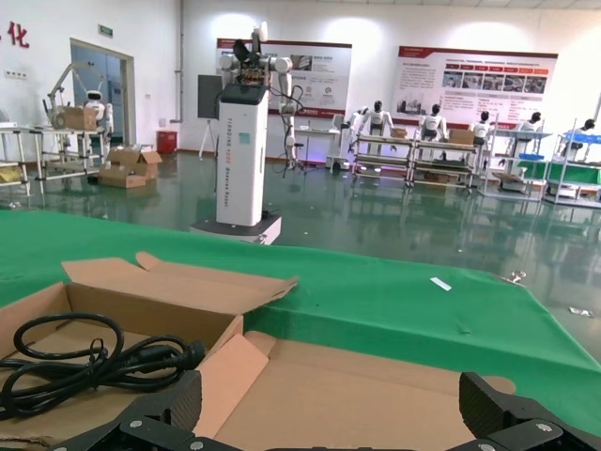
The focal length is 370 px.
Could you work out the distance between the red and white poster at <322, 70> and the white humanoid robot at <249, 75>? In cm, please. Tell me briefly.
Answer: 426.7 centimetres
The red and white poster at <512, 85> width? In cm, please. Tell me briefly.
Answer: 113.5 centimetres
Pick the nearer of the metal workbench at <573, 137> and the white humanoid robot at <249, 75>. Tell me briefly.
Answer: The white humanoid robot is nearer.
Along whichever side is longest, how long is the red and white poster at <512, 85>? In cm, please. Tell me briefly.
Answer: I'd guess 242.3 centimetres.
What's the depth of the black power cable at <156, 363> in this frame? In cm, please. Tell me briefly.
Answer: 37.2 centimetres from the camera.
